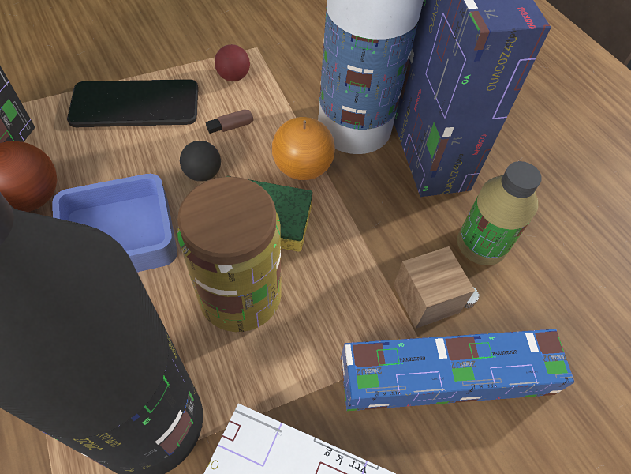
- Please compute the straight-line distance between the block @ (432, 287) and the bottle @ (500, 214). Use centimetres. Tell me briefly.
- Just about 8.8 centimeters.
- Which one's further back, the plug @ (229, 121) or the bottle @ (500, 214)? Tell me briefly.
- the plug
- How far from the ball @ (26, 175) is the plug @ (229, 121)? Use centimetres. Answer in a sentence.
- The distance is about 21.9 centimeters.
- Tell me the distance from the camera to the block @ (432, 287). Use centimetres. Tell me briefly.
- 46.4 centimeters from the camera.
